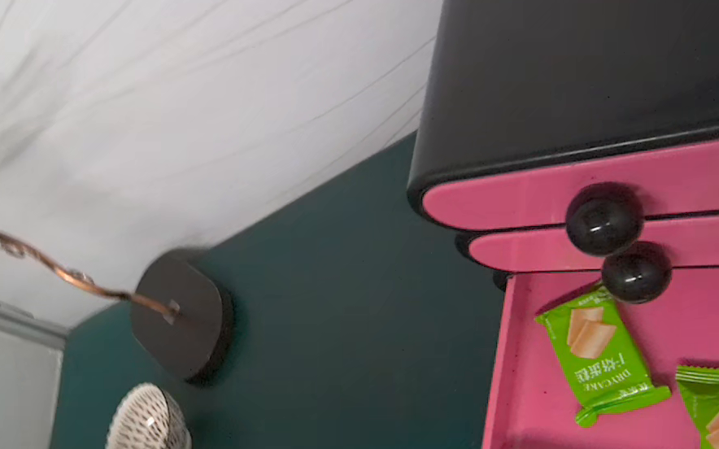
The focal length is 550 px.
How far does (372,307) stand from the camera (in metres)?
0.521

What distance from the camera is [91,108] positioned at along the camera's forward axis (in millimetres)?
523

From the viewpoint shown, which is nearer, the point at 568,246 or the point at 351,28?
the point at 568,246

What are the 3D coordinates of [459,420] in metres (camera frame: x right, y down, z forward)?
(0.074, 0.141, 0.428)

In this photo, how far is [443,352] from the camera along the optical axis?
18.15 inches

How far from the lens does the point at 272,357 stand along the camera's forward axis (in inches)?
22.08

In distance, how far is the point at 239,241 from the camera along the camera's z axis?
26.65 inches

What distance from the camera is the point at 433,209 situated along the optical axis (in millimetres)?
320

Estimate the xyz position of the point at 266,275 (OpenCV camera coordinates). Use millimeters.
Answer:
(-108, 55, 621)

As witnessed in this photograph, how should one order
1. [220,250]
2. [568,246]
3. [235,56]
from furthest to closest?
[220,250] > [235,56] > [568,246]

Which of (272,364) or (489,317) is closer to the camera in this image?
(489,317)

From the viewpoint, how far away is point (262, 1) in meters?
0.475

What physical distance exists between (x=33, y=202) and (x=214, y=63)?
29.4 cm

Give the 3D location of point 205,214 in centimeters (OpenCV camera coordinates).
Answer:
(-19.4, -1.2, 67.0)

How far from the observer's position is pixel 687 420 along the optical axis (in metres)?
0.349

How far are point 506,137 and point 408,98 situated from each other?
12.18 inches

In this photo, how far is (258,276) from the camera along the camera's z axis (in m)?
0.628

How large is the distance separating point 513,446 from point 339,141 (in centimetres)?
34.1

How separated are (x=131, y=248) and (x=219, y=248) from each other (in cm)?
12.7

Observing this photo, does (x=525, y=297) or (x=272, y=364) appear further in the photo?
(x=272, y=364)

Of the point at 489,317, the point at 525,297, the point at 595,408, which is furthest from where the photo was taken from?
the point at 489,317

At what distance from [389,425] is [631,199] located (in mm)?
265

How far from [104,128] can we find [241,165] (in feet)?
0.499
